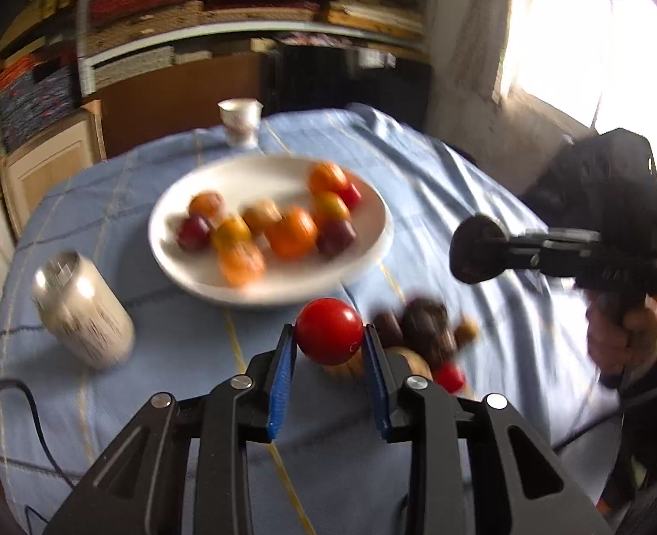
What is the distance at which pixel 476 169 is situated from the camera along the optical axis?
45.6cm

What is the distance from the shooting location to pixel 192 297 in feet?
0.728

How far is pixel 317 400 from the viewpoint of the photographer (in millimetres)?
176

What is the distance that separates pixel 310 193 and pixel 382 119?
0.415 metres

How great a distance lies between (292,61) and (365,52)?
39.9 cm

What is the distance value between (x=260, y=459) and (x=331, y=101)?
1402 millimetres

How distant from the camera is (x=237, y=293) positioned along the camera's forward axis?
8.11 inches

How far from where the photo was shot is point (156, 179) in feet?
1.173

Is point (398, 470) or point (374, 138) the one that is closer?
point (398, 470)

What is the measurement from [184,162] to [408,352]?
459 mm

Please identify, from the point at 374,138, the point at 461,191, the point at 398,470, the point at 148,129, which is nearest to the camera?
the point at 398,470

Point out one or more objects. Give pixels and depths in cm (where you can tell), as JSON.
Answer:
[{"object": "red round fruit", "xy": [329, 330], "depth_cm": 10.8}, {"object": "blue cloth", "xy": [440, 184], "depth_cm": 39.9}, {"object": "silver can", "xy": [82, 310]}, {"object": "white paper cup", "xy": [241, 122], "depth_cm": 40.2}, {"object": "white plate", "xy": [193, 266], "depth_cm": 23.1}]

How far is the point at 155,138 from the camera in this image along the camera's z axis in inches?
36.59

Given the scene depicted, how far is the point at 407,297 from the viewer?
24.9 cm

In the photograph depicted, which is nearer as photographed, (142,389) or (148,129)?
(142,389)

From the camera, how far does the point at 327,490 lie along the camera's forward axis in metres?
0.129

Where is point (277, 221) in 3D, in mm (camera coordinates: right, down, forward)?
(-45, -41, 232)

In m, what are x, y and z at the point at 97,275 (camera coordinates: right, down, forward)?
(-0.172, 0.006, 0.144)
